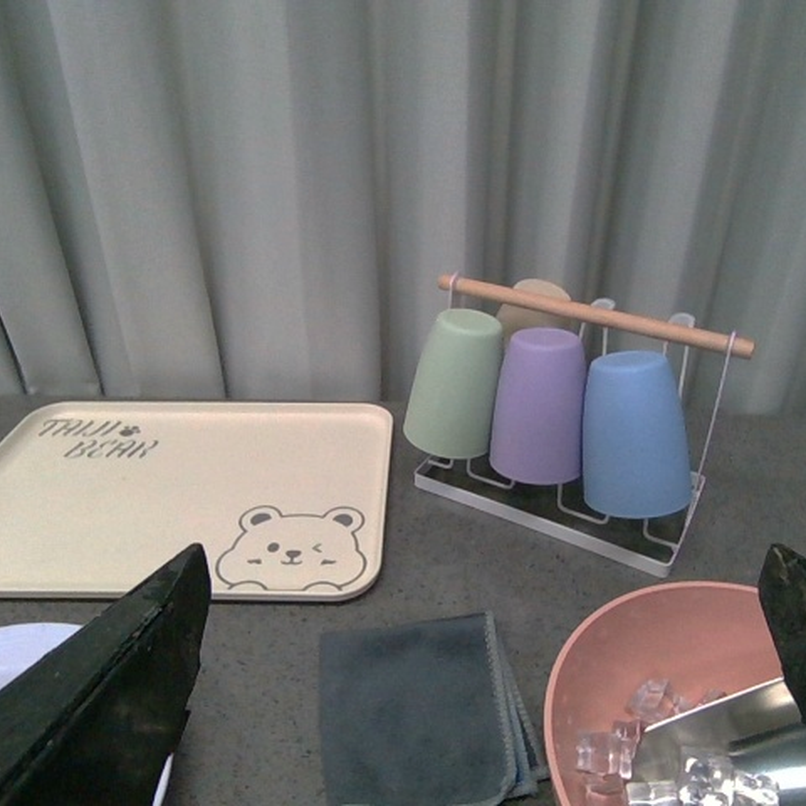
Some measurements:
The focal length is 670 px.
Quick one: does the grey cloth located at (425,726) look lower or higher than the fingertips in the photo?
lower
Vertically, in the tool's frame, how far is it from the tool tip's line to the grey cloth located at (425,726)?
29.0 centimetres down
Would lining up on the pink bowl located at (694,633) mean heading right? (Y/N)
Y
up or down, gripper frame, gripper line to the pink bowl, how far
23.1 centimetres down
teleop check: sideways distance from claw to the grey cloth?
0.4 centimetres to the left
